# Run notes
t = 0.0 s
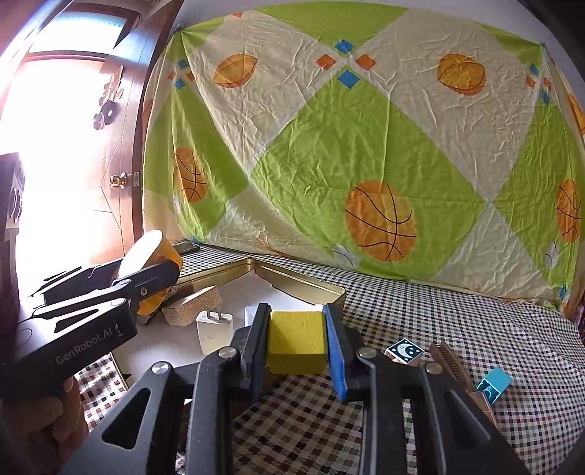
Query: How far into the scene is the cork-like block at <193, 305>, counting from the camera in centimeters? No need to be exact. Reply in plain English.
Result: Maybe 26 cm.
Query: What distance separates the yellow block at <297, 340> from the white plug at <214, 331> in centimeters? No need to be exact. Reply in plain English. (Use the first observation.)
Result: Around 14 cm.
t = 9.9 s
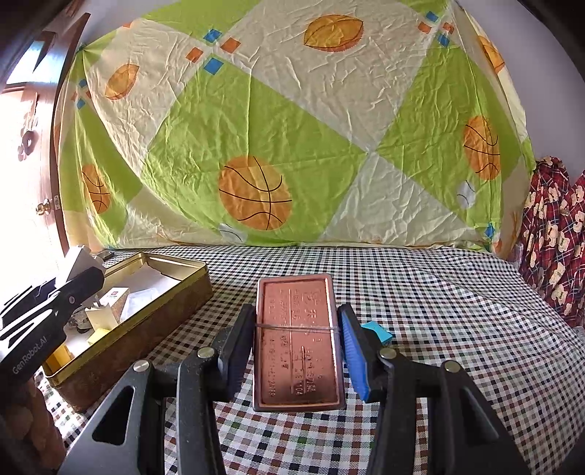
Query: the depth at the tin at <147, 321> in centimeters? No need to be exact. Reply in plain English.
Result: Roughly 20 cm.
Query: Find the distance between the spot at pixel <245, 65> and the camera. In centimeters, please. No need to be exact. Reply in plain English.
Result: Close to 34 cm.
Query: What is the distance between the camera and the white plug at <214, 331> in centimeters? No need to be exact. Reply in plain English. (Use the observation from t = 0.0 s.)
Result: Somewhere near 21 cm.
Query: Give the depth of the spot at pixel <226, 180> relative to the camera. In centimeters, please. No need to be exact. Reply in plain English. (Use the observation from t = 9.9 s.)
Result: Close to 43 cm.
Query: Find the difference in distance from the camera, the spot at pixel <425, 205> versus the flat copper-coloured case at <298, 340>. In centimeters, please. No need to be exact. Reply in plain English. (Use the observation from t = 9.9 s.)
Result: Approximately 32 cm.
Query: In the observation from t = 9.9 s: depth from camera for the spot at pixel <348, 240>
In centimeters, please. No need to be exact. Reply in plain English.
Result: About 47 cm.
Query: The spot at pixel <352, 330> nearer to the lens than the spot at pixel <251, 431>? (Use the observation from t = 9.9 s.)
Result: Yes.
